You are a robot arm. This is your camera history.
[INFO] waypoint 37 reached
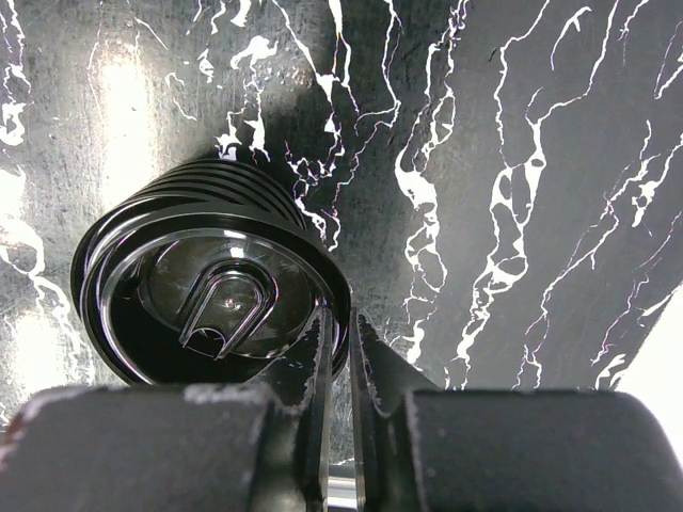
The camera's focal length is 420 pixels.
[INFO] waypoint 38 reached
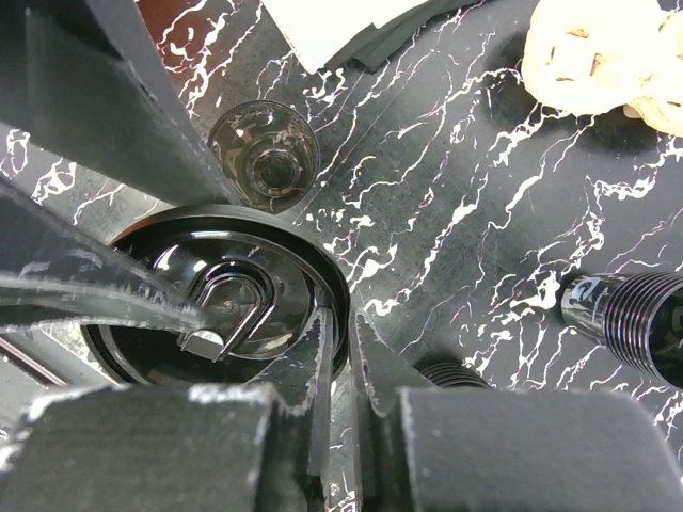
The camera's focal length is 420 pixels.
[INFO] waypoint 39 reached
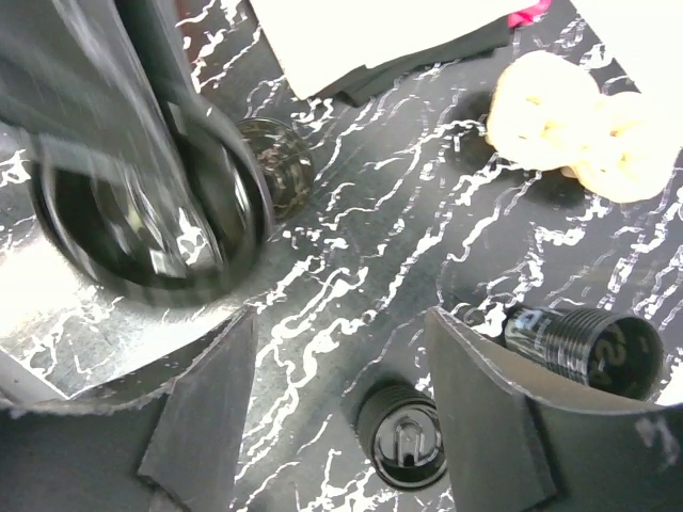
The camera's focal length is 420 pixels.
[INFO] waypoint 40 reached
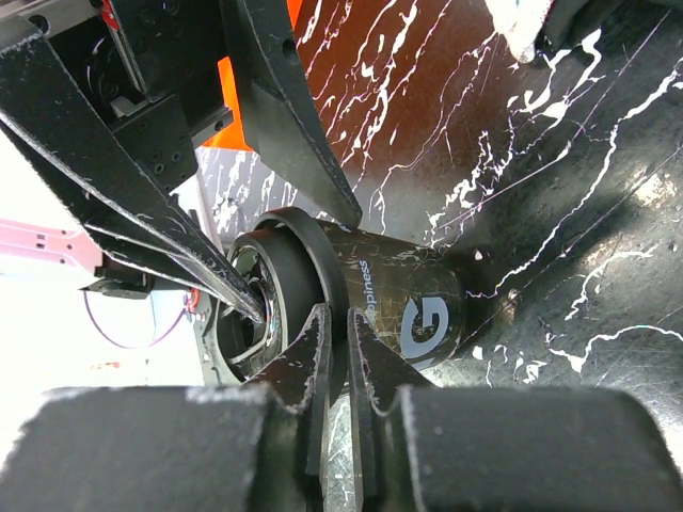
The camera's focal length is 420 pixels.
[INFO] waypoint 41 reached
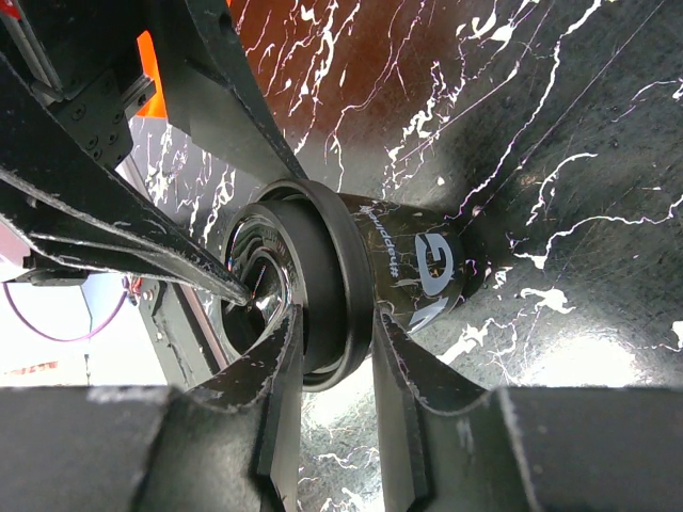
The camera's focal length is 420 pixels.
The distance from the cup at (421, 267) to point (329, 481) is 0.229 meters.
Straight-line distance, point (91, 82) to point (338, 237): 0.098 meters.
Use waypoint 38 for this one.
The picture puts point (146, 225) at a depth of 0.118 meters.
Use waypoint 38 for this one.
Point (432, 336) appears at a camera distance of 0.436 meters.
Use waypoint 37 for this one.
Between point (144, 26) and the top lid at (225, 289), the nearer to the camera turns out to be the top lid at (225, 289).
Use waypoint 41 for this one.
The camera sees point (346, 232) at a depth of 0.141 meters.
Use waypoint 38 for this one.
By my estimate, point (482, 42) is 0.416 meters from the camera.
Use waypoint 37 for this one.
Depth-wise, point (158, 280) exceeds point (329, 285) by 0.022 meters.
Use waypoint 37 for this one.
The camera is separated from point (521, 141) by 0.214 meters.
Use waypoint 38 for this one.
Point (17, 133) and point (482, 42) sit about 0.465 meters from each other.
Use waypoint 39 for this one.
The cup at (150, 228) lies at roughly 0.162 meters from the camera.
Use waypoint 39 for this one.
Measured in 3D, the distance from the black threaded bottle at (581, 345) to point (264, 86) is 0.390 meters.
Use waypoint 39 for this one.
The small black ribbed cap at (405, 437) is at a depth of 0.406 meters.
